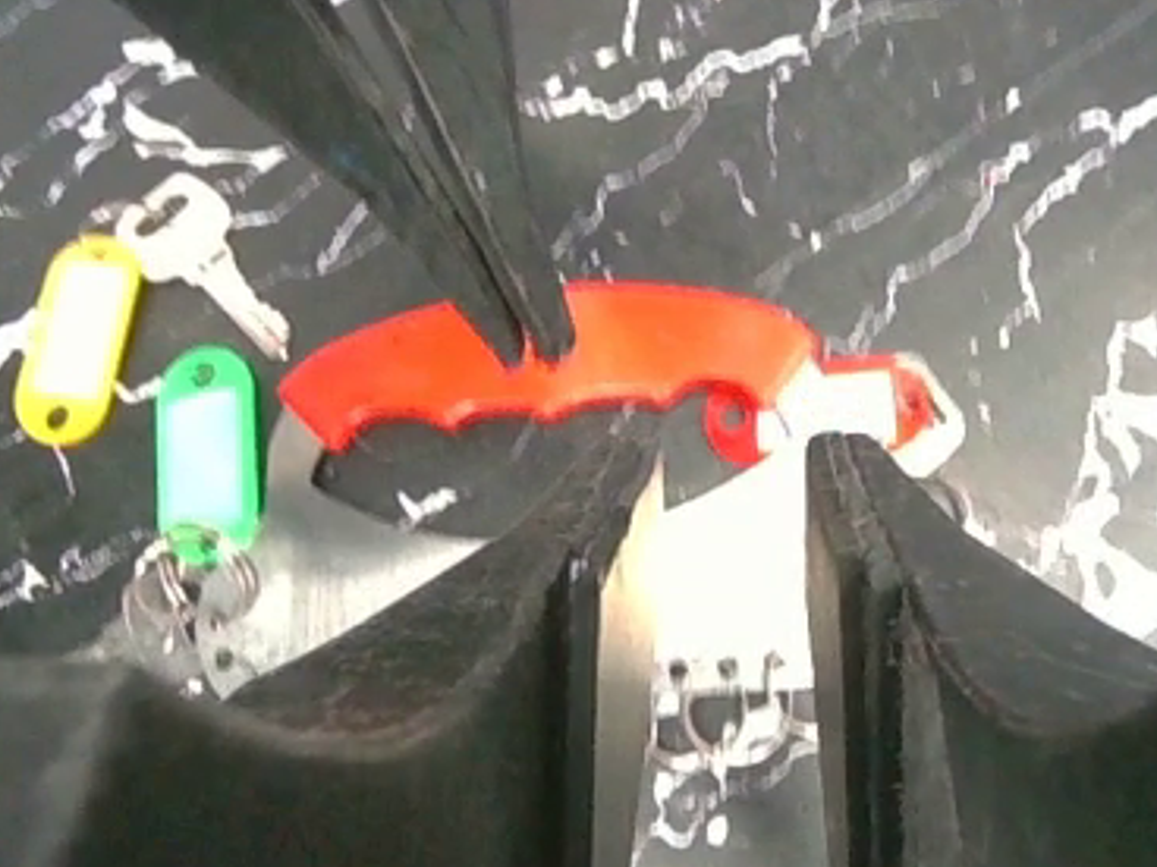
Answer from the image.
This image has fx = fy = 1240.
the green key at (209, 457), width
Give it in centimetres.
2.1

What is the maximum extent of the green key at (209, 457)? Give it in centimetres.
4.8

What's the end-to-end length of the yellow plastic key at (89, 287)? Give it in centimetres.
4.9

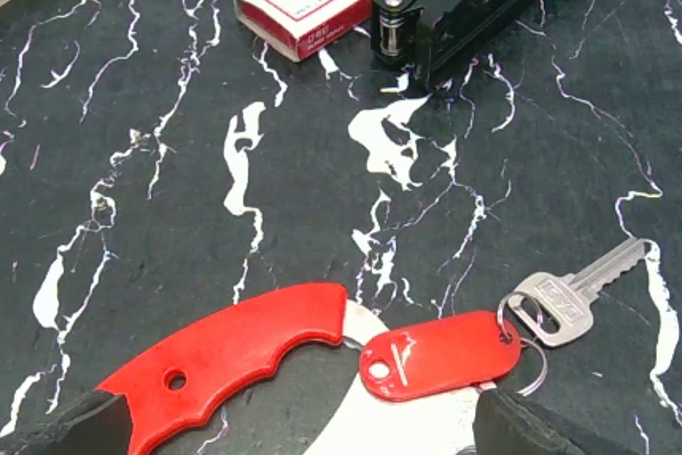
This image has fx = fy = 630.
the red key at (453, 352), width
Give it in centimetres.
2.1

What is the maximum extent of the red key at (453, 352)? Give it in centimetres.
4.9

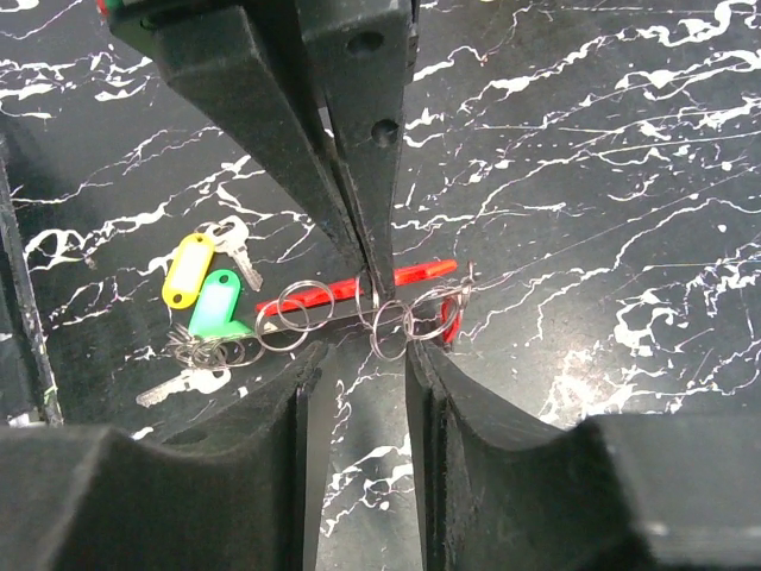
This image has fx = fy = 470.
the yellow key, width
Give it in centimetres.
2.1

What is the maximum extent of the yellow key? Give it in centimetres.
4.8

